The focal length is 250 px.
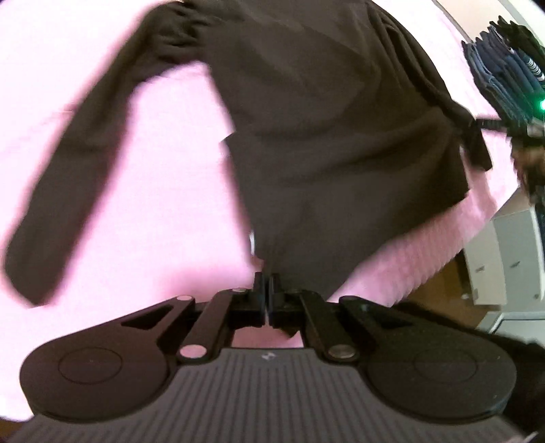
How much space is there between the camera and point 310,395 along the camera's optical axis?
4.7 centimetres

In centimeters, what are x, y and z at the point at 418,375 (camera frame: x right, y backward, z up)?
(3.7, -4.8, -3.7)

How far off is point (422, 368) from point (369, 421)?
0.023 meters

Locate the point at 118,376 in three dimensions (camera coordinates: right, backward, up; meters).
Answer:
(-0.038, -0.046, -0.037)

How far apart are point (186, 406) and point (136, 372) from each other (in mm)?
17

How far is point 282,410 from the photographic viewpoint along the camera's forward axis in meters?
0.043

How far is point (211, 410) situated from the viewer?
0.042m

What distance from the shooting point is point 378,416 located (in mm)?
39

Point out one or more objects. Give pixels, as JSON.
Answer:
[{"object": "pink blanket", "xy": [164, 191]}, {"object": "white cabinet", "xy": [504, 252]}, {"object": "dark brown long-sleeved shirt", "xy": [334, 130]}]

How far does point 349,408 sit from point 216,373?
33mm

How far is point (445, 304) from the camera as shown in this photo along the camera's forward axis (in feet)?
3.366

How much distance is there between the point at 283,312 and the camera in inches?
4.01

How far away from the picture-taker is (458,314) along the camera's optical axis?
1046 mm

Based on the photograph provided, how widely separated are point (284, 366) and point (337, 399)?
1.7 centimetres

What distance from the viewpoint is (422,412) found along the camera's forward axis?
1.42 inches
